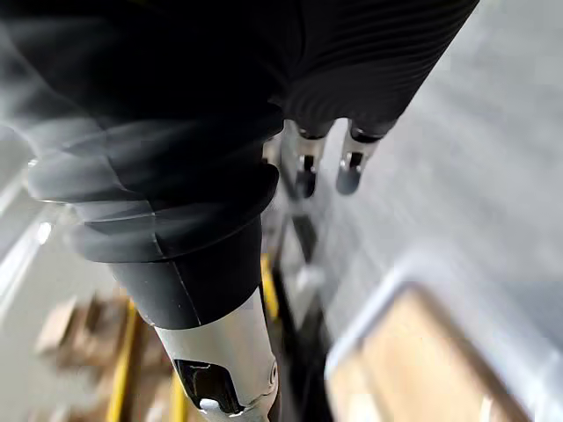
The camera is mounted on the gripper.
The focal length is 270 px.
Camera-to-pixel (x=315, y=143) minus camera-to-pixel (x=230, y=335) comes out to 5.8 cm.
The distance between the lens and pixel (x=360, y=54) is 6.2 cm.
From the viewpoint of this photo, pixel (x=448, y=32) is 6.3 cm away.
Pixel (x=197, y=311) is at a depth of 6.7 cm.
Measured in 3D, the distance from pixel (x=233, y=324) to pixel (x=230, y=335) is 0.4 cm.
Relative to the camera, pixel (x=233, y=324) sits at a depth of 7.4 cm.
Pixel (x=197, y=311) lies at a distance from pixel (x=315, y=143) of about 9.9 cm.
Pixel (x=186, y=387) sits 8.4 cm from the camera.
